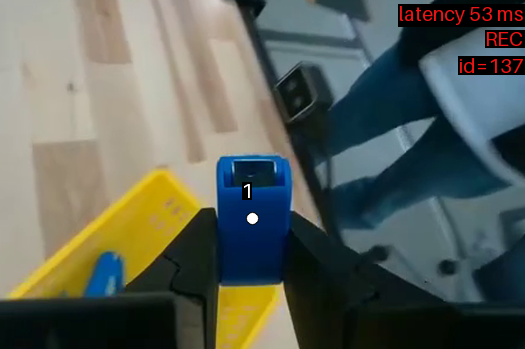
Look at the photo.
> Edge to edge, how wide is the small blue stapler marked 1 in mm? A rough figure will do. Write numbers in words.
Eighteen millimetres.
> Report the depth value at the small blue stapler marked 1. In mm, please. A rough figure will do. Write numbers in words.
Ninety millimetres.
